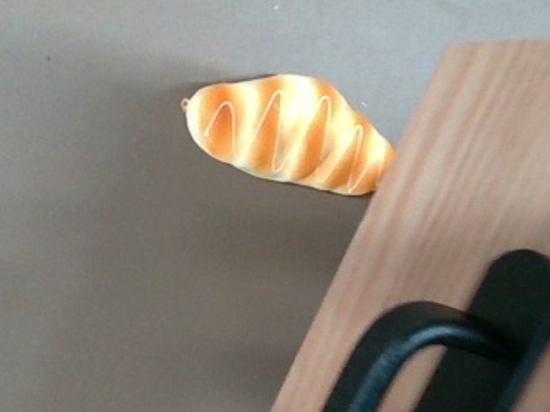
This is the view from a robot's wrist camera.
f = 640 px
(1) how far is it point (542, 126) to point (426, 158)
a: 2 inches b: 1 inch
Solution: a
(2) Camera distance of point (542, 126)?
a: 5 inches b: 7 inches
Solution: b
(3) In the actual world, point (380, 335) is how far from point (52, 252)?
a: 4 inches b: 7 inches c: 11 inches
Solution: c
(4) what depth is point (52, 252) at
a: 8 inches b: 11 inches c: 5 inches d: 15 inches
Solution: d
